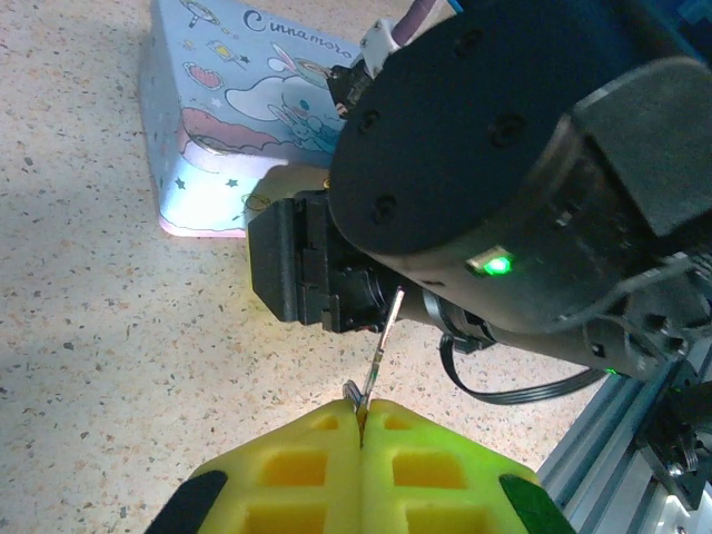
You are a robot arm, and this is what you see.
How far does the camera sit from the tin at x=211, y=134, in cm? 19.8 centimetres
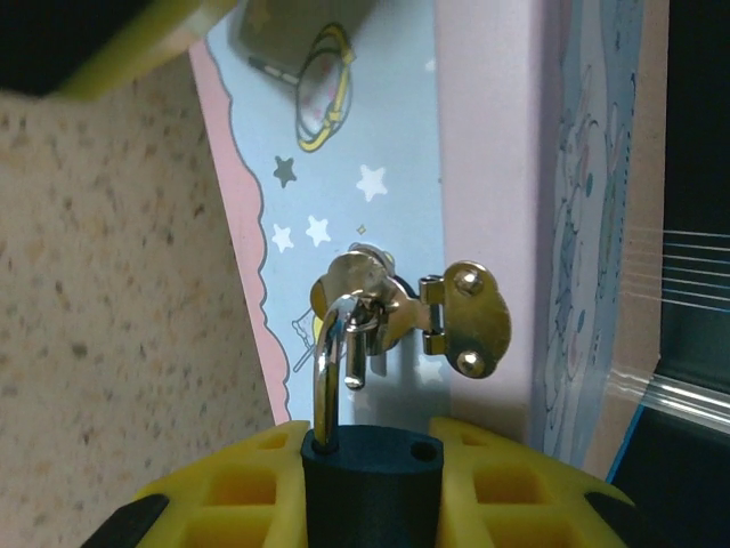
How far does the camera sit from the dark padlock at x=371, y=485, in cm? 6.6 centimetres
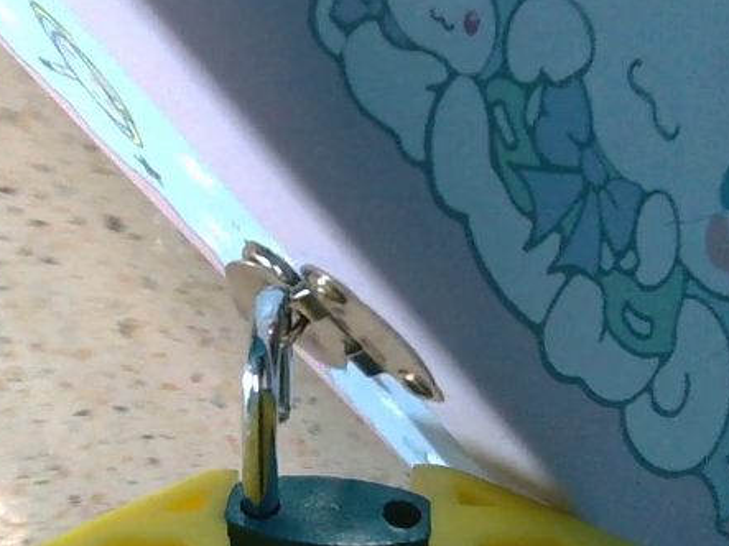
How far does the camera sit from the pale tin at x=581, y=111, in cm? 7.0 centimetres
